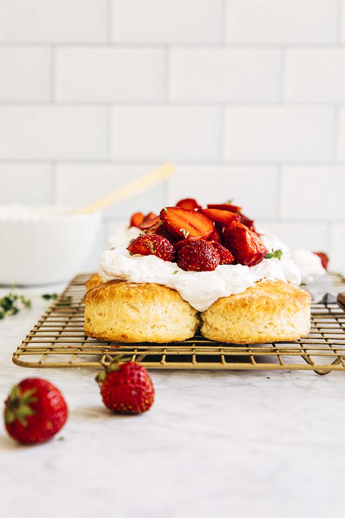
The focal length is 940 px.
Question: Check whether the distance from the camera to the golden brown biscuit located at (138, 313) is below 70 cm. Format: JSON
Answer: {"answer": true}

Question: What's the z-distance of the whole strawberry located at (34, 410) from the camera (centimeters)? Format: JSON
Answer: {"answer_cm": 44.0}

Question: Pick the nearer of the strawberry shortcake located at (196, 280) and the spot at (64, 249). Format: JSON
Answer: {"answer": "strawberry shortcake located at (196, 280)"}

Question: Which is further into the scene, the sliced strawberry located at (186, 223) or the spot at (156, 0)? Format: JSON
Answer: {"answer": "spot at (156, 0)"}

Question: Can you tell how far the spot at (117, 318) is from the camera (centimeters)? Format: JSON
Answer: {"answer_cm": 54.6}

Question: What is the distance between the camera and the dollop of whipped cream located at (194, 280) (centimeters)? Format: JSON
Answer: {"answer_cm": 54.4}

